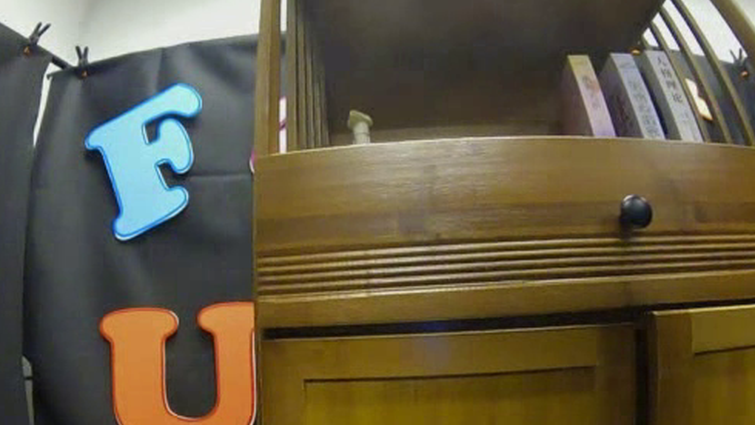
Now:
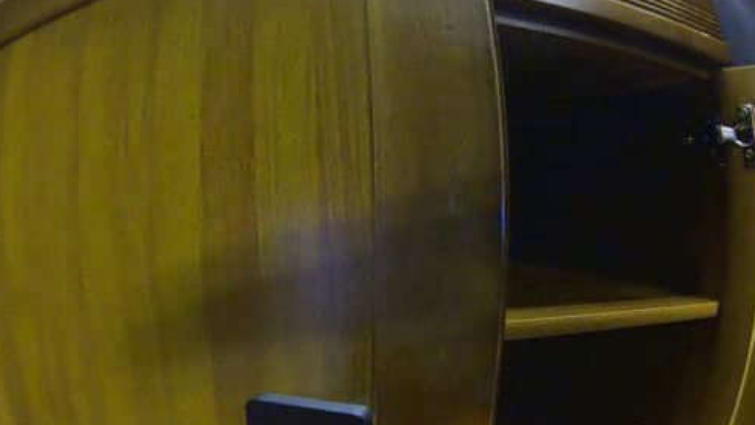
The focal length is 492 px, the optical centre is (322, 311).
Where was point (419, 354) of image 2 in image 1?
out of view
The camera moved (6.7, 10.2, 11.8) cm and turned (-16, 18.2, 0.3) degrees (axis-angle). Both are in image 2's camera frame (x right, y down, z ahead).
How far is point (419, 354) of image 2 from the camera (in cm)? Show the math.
In image 1: out of view, so can't triangulate
Depth by eye ≈ 13.2 cm
